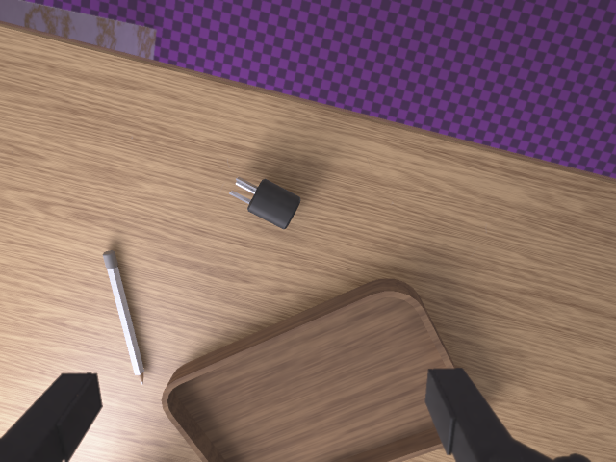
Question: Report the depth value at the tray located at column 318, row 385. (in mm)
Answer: 428 millimeters

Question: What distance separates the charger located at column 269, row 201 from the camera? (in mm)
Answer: 341 millimeters

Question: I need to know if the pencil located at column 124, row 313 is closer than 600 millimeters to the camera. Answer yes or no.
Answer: yes

